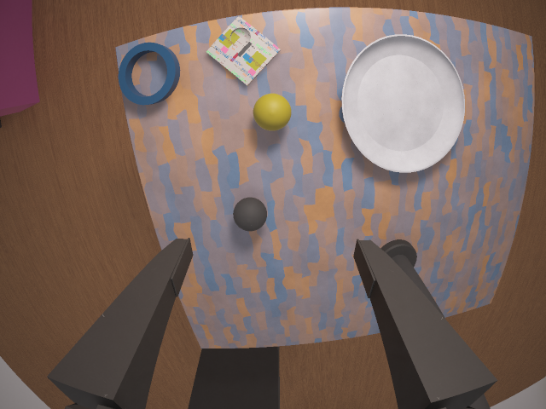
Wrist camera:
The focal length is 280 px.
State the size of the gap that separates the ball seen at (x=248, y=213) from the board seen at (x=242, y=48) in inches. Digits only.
7.1
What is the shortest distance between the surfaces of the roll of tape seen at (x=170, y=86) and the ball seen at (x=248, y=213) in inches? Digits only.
8.3
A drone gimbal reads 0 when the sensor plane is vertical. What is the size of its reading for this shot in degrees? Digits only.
67
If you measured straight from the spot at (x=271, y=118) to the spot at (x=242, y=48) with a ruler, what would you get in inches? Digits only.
4.9
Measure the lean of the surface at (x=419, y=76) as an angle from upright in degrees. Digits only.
90
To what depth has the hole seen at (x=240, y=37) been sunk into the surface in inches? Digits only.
0.3
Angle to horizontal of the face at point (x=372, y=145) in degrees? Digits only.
25
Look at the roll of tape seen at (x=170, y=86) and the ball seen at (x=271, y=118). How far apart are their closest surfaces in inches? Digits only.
5.2
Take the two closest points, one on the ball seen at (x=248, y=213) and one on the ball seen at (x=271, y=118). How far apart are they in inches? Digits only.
4.5
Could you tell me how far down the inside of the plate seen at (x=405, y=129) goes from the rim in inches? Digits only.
0.9
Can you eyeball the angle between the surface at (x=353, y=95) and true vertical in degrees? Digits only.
65
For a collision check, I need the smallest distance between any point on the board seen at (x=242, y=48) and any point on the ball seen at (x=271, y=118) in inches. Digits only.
1.2
